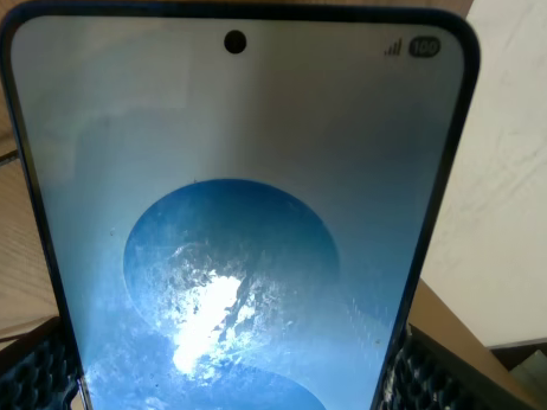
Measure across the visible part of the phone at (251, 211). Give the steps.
Physical span ≈ 7.7 cm
Edge pixels: (35, 209), (436, 214)
Span in the image = √((436 − 35)² + (214 − 209)²) = 401 px
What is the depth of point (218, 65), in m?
0.06
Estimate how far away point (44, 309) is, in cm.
38.2
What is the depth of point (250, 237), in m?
0.08
